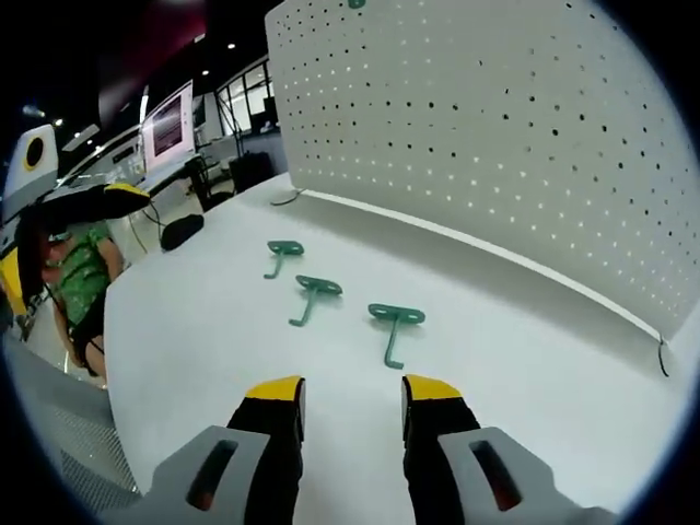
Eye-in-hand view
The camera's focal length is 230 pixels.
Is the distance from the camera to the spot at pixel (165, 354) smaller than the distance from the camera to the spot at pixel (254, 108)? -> Yes
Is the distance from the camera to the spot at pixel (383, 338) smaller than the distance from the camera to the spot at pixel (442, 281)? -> Yes
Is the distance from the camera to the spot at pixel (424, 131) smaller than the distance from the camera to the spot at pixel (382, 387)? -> No
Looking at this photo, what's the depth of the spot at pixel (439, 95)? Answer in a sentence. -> The camera's distance to the spot at pixel (439, 95) comes out to 16.9 centimeters.
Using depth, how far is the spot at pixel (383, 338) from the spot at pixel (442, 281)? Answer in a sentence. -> Measured in 3D, the distance from the spot at pixel (383, 338) to the spot at pixel (442, 281) is 8.4 centimeters.
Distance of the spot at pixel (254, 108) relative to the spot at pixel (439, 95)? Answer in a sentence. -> The distance from the spot at pixel (439, 95) to the spot at pixel (254, 108) is 561.3 centimeters.
